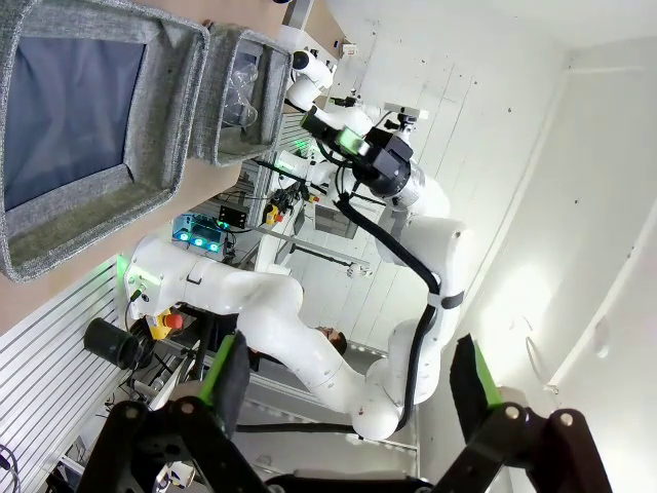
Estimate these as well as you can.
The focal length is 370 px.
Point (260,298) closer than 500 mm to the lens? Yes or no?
no
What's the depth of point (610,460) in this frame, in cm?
Somewhere near 131 cm.
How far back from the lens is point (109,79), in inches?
That's 13 in.
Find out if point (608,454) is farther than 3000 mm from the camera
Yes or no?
no
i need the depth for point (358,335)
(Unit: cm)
Roughly 436 cm from the viewpoint.
